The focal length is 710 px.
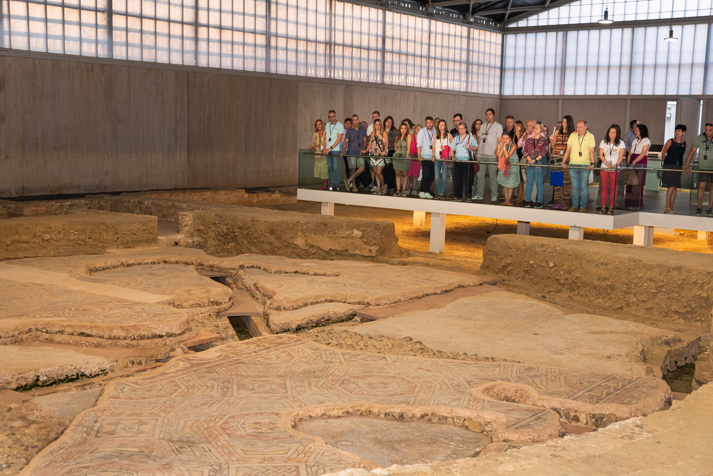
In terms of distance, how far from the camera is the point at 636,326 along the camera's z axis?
6355 mm

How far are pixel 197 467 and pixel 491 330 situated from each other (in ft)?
11.1

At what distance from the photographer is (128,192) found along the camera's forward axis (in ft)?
54.1

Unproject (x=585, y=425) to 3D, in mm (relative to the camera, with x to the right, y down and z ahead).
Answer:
(1372, 1121, 4230)

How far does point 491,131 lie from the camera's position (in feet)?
37.9

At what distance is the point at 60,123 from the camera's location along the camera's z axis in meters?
15.4

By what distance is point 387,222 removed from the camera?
10.3 metres

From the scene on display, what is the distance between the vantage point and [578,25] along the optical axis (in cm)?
2469

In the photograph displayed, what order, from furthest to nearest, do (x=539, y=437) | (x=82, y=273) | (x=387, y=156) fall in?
1. (x=387, y=156)
2. (x=82, y=273)
3. (x=539, y=437)

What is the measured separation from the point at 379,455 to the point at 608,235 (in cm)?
1128

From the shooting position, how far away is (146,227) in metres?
10.4

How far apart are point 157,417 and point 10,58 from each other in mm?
12869

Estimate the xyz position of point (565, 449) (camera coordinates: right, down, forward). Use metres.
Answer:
(0.98, 0.99, 3.29)

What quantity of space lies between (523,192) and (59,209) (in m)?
8.95

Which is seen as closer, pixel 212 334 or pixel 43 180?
pixel 212 334

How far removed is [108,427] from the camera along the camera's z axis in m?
3.87

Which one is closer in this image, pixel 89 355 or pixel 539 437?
pixel 539 437

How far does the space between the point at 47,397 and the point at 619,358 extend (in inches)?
161

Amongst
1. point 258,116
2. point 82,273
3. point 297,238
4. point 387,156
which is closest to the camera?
point 82,273

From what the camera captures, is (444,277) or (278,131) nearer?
(444,277)

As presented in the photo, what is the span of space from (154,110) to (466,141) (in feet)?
28.8

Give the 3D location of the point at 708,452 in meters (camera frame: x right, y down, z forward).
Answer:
(1.61, 0.98, 3.23)

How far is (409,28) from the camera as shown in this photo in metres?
23.3
